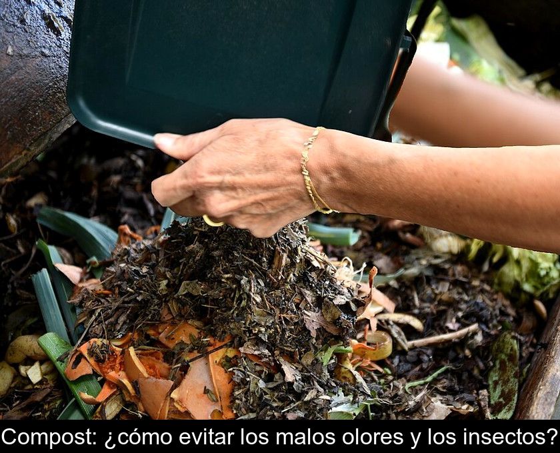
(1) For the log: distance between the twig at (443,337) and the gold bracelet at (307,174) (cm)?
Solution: 27.4 centimeters.
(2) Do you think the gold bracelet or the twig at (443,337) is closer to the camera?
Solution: The gold bracelet.
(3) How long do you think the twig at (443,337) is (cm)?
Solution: 7.0 centimeters.
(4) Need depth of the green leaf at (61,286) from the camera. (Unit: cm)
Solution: 77.1 centimeters.
